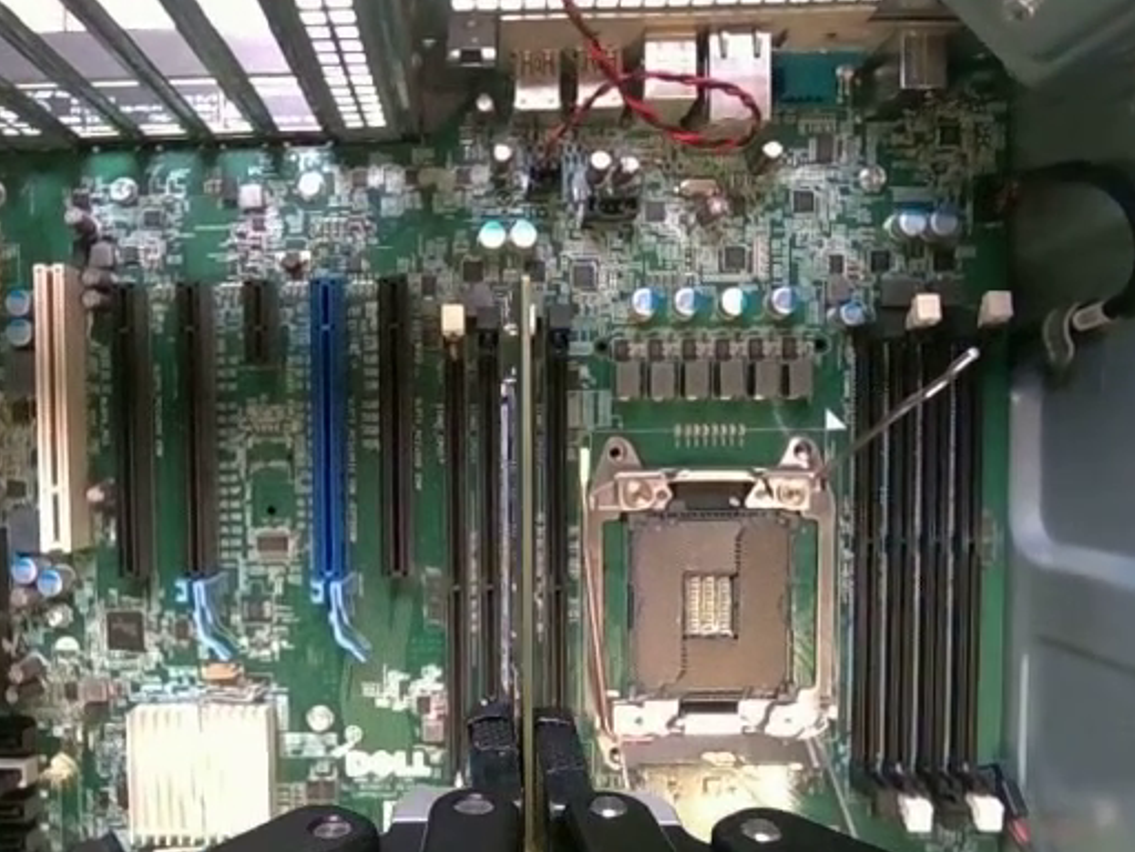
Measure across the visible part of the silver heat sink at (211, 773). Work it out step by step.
True size ≈ 4.5 cm
Endpoints: (128, 776), (276, 771)
Apparent size = √((276 - 128)² + (776 - 771)²) = 148 px
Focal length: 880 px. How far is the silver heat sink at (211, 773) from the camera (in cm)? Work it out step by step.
Distance = focal length · true size / apparent size = 880 · 4.5 / 148 = 26.8 cm
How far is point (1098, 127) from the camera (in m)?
0.223
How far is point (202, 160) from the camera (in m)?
0.269
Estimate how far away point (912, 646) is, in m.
0.267
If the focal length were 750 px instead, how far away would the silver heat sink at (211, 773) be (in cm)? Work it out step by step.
Distance = focal length · true size / apparent size = 750 · 4.5 / 148 = 22.8 cm
